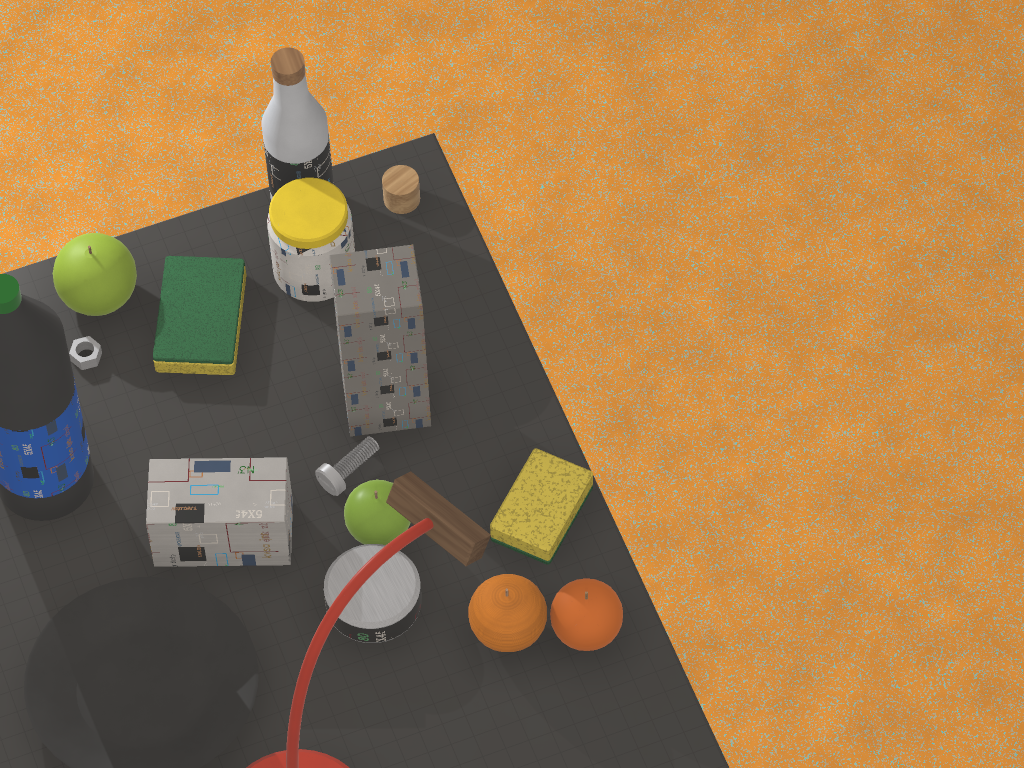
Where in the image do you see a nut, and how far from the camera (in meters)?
(85, 345), 3.708 meters

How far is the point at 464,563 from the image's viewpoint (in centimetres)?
327.2

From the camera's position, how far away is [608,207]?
4613 millimetres

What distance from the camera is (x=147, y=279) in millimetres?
3754

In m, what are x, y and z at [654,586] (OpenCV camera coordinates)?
(0.154, 0.218, 4.348)

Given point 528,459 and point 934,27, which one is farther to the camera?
point 934,27

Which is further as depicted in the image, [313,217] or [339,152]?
[339,152]

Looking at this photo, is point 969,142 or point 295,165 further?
point 969,142

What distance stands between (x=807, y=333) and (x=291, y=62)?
3.561 ft

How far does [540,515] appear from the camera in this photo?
3.578m

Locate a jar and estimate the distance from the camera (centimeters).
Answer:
(308,236), 365.3 centimeters

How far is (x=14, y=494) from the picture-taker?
11.774ft

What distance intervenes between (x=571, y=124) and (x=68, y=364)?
1318 mm

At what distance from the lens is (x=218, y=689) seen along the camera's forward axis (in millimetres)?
3515

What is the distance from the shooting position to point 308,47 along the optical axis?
474.3 centimetres

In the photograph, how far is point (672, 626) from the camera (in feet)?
14.179

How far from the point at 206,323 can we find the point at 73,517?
0.730 feet

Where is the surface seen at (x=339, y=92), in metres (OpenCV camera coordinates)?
(-0.201, -0.340, 4.707)

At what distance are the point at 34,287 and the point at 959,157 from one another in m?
1.318
